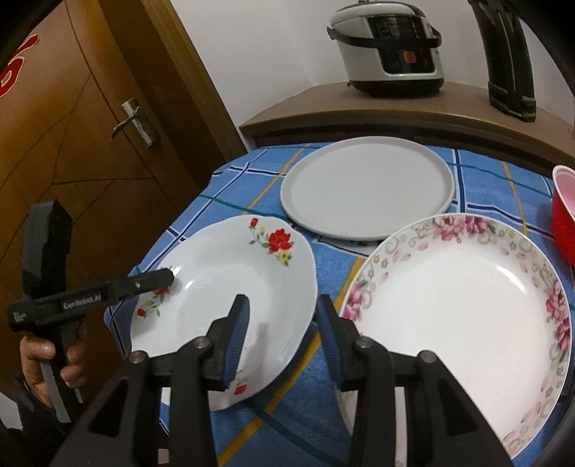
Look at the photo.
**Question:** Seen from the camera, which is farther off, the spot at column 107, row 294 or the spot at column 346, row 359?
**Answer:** the spot at column 107, row 294

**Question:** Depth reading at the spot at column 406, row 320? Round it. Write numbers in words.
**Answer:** five inches

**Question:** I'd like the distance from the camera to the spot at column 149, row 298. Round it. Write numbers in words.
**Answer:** seven inches

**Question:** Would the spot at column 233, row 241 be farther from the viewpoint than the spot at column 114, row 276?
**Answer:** no

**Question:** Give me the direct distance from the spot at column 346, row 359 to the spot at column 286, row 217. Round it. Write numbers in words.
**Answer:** seven inches

